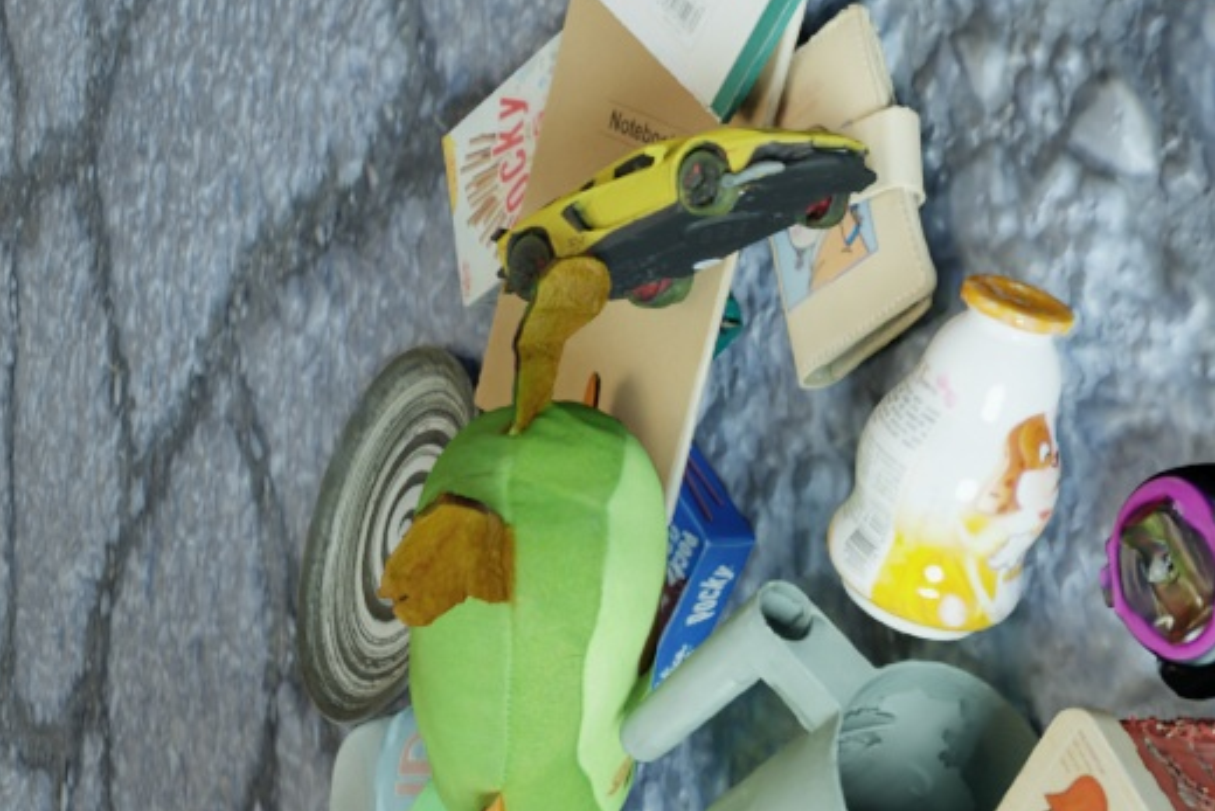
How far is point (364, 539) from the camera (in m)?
0.98
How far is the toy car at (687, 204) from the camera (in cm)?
74.3
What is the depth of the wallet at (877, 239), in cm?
75.5
